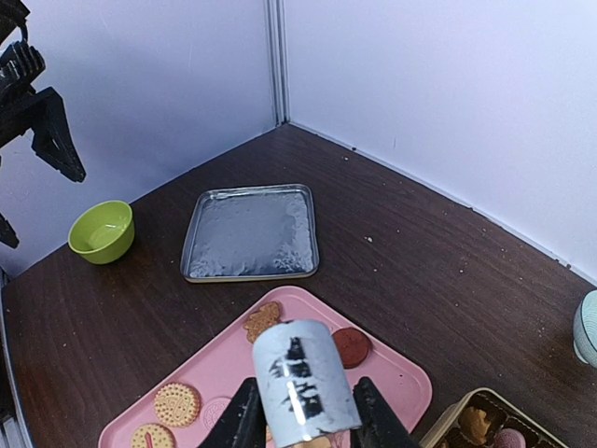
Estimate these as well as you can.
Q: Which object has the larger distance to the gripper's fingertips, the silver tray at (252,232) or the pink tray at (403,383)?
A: silver tray
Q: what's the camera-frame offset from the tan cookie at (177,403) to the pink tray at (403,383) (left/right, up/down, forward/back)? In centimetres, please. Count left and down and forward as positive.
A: [-23.1, -1.7, +2.1]
